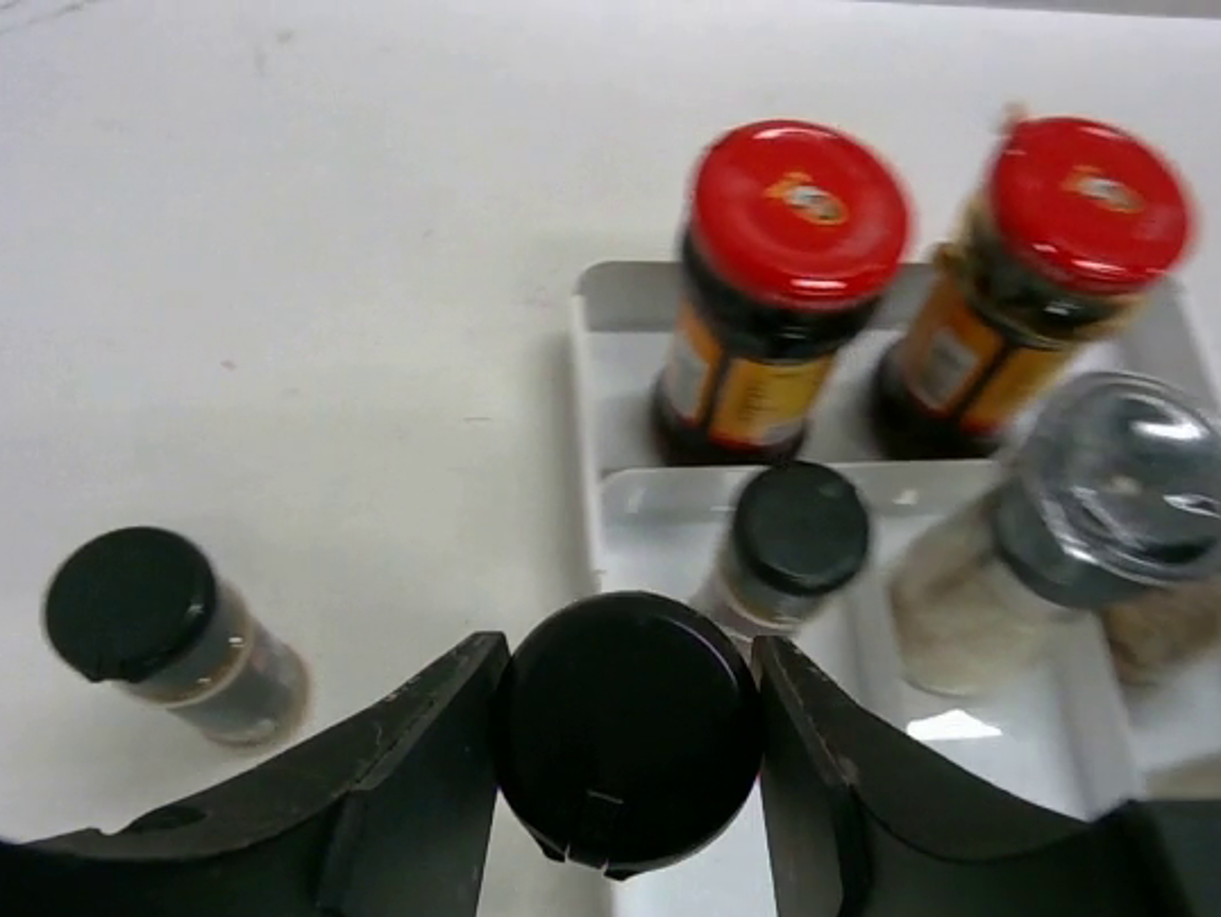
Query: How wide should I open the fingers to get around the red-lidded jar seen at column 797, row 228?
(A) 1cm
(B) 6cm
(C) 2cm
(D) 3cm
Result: B
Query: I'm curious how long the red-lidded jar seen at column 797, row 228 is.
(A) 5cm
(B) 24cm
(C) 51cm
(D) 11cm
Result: D
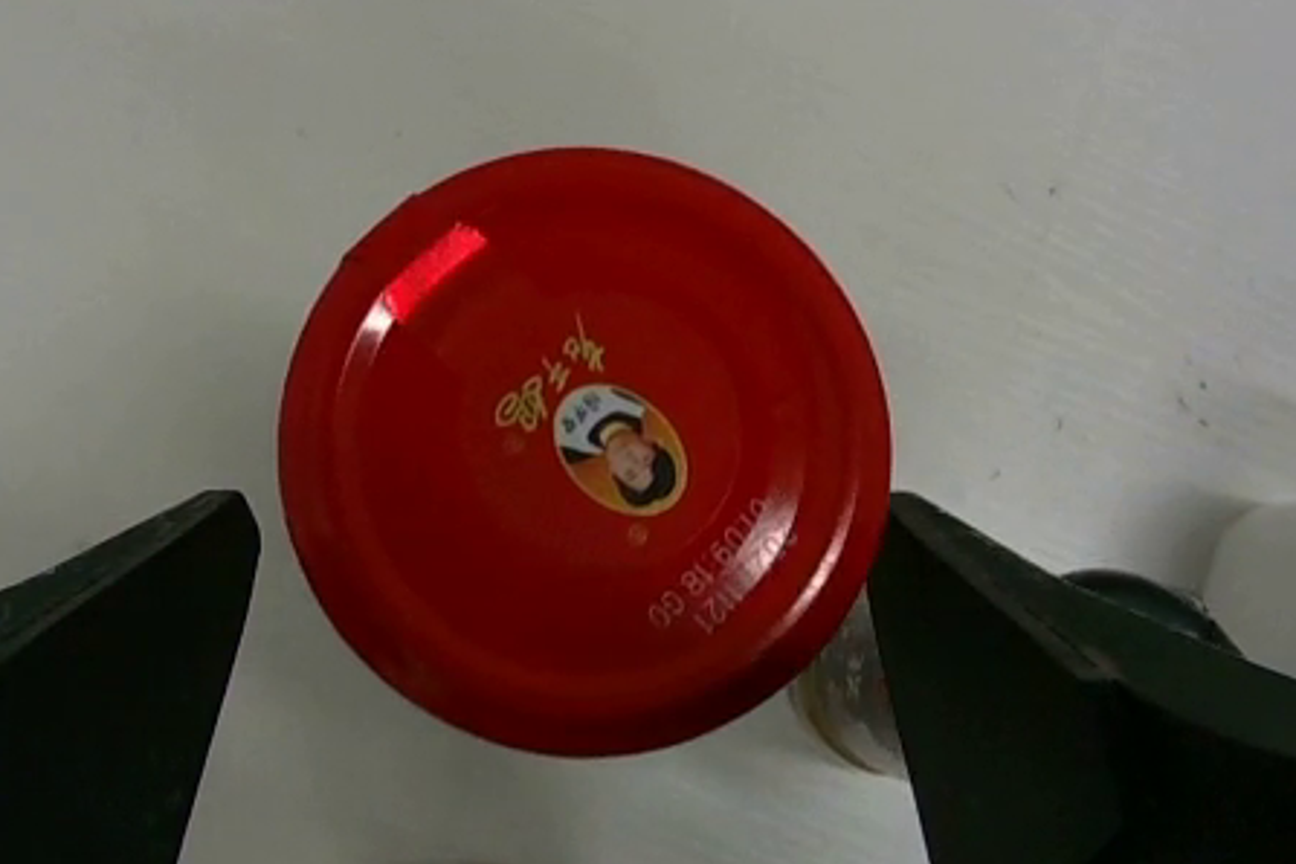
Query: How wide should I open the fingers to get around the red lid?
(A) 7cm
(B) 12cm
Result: A
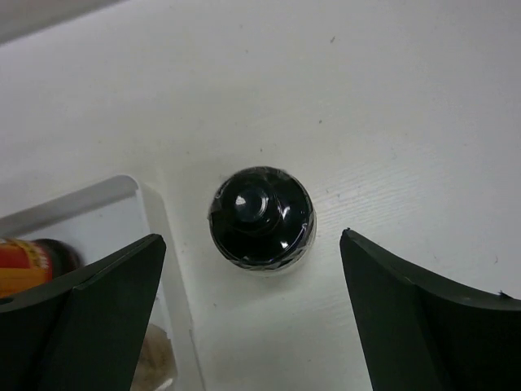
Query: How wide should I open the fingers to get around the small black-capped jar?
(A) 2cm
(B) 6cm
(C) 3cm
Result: B
